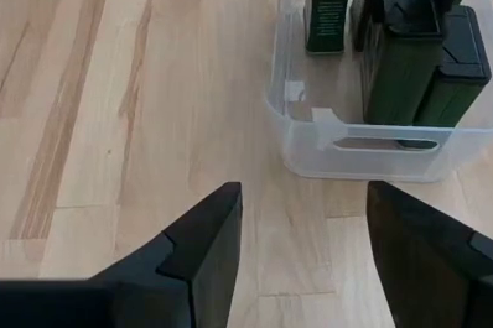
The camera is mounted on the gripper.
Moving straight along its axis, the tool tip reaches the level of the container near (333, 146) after 13.0cm.
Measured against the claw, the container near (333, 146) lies right.
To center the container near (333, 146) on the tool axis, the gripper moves 3.1cm to the right and 4.1cm down.
